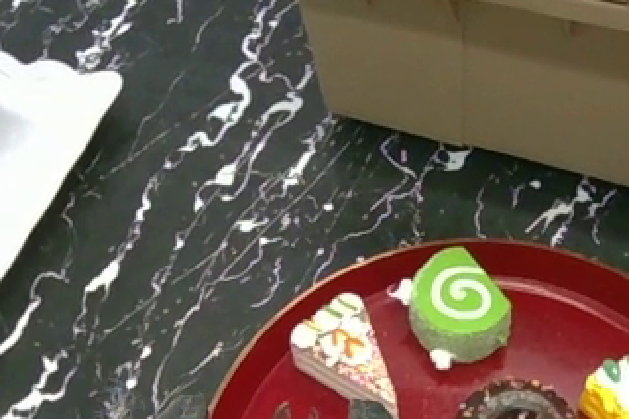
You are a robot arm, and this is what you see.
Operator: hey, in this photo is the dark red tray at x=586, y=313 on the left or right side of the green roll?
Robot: right
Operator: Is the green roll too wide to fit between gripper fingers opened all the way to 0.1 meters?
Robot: no
